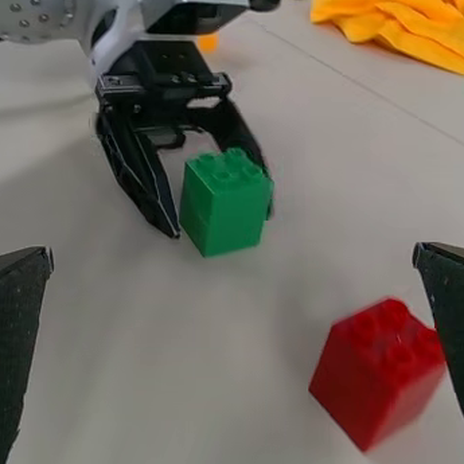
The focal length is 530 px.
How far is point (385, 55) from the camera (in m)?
0.552
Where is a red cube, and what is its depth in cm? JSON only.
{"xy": [378, 371], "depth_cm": 17.3}
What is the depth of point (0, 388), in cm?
7.6
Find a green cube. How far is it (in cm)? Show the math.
Position in the image: (226, 187)
Edge pixels: (226, 152), (226, 252)
Span in pixels = 252 - 152 = 100 px
Real span: about 4.9 cm
Depth = focal length * real span / span in pixels = 530 * 4.9 / 100 = 26.0 cm
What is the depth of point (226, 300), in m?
0.241
